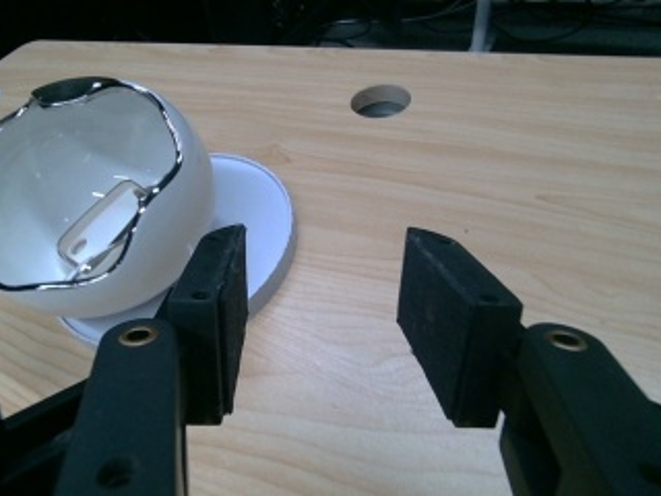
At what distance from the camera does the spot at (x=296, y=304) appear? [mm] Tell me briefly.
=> 260 mm.
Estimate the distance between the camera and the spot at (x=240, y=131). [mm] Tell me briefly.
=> Approximately 381 mm.
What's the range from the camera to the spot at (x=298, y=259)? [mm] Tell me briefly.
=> About 282 mm from the camera.
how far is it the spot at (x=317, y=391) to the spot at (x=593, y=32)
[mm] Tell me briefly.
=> roughly 1772 mm
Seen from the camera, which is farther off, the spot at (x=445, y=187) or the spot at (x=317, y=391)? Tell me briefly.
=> Farther: the spot at (x=445, y=187)
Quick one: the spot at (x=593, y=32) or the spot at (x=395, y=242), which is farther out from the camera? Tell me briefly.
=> It would be the spot at (x=593, y=32).
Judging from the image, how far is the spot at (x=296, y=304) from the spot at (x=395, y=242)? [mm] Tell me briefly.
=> 73 mm or so.
